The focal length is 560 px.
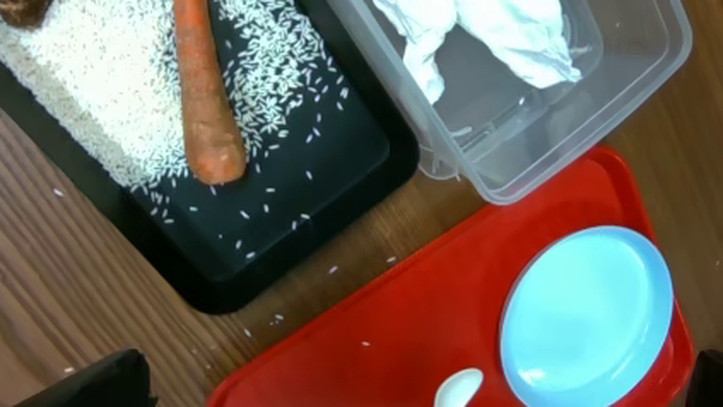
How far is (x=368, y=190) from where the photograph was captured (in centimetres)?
41.8

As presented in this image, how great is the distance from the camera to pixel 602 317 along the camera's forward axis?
508mm

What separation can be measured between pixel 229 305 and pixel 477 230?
200 millimetres

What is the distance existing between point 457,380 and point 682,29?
1.061 feet

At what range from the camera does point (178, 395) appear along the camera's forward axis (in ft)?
1.406

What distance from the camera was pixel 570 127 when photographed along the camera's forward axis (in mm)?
357

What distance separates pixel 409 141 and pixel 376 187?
42 mm

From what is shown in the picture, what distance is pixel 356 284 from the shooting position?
0.441 m

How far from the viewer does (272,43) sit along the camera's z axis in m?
0.382

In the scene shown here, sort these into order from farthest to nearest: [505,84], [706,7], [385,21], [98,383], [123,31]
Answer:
1. [706,7]
2. [505,84]
3. [385,21]
4. [123,31]
5. [98,383]

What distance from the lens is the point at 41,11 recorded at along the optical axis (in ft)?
1.117

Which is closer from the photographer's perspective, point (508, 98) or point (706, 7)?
point (508, 98)

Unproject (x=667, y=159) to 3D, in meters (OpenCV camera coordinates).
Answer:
(0.286, -0.040, 0.488)

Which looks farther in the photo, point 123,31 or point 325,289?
point 325,289

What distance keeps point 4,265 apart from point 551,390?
44.8 cm

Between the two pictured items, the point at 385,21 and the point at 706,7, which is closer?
the point at 385,21

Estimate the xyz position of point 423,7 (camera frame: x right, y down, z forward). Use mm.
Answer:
(42, -133, 371)

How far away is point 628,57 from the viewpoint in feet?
1.255

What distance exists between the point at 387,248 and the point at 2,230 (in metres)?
0.255

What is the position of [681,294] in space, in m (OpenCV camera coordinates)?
(0.323, 0.093, 0.529)

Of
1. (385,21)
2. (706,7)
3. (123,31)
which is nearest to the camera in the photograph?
(123,31)

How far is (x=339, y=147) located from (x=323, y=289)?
0.111m

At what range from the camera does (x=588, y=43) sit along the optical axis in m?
0.428
